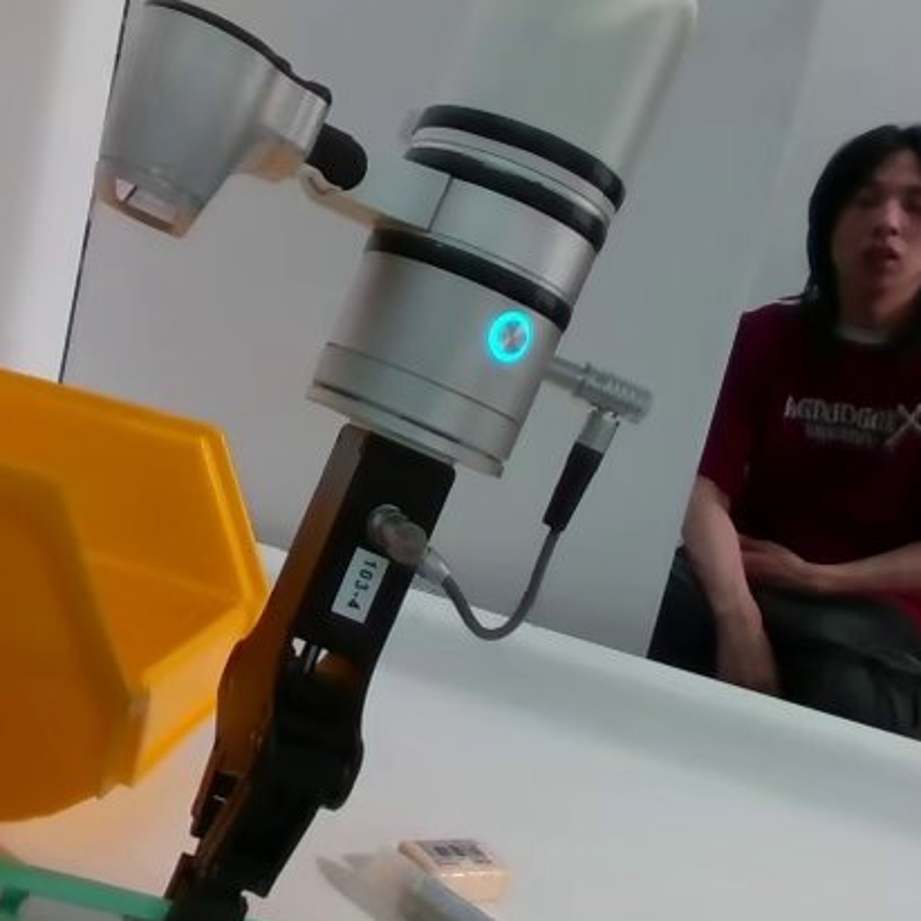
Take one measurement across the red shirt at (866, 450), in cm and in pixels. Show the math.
Physical span ≈ 32.1 cm
Endpoints: (863, 555), (871, 345)
Apparent span = √((871 − 863)² + (555 − 345)²) = 210 px
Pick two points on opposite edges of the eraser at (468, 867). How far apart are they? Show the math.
Physical span ≈ 2.9 cm
Endpoints: (430, 841), (504, 892)
Apparent span = √((504 − 430)² + (892 − 841)²) = 90 px
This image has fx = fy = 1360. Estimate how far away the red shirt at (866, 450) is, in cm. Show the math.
Distance = focal length × physical span / apparent span = 1360 × 32.1 / 210 = 207.9 cm
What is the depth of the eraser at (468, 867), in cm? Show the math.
Distance = focal length × physical span / apparent span = 1360 × 2.9 / 90 = 43.8 cm
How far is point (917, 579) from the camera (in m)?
2.033
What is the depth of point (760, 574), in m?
2.077
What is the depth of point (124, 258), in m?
0.878
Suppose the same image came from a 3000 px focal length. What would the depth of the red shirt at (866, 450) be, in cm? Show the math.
Distance = focal length × physical span / apparent span = 3000 × 32.1 / 210 = 458.6 cm
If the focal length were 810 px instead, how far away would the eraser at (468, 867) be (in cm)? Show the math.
Distance = focal length × physical span / apparent span = 810 × 2.9 / 90 = 26.1 cm
